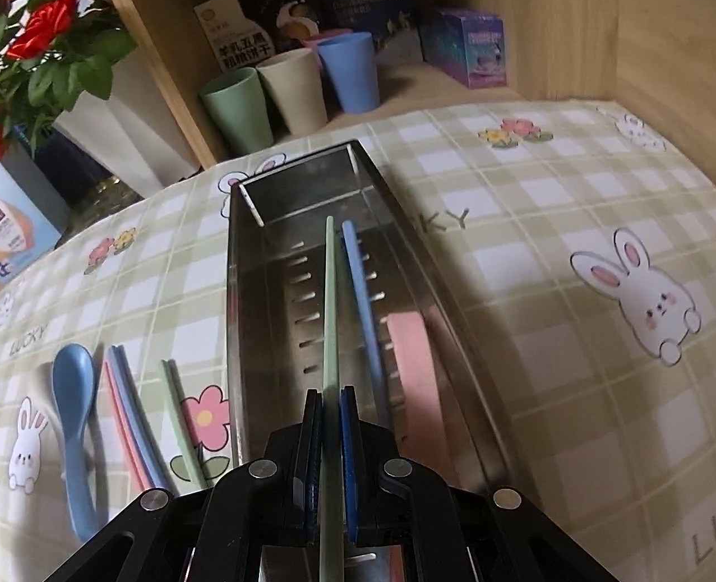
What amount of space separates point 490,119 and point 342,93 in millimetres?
192

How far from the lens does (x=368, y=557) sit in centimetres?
10.9

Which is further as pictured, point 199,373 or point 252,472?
point 199,373

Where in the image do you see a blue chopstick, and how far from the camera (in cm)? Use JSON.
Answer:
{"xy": [361, 295], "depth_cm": 18.8}

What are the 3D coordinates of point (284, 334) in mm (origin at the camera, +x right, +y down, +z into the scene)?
(-41, 24, 189)

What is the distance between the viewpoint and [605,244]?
187 millimetres

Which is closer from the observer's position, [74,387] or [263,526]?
[263,526]

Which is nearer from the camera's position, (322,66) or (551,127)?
(551,127)

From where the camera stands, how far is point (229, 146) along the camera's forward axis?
381 millimetres

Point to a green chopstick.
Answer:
[330, 306]

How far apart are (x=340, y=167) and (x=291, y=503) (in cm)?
22.3

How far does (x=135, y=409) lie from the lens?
172 mm

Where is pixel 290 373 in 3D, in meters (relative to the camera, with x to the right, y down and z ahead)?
(-0.035, 0.042, 0.174)

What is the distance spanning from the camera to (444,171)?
26.0 cm

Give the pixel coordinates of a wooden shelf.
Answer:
[532, 20]

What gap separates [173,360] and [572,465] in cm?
22.8

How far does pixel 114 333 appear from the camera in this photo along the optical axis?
8.78 inches

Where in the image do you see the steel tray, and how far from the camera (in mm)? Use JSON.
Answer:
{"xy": [246, 306], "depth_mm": 164}

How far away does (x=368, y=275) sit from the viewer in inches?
8.05

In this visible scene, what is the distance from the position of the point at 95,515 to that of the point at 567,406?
0.26 meters

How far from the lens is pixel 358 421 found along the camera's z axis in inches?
3.75

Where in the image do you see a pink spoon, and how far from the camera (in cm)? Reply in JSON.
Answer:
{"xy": [417, 362], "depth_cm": 14.3}
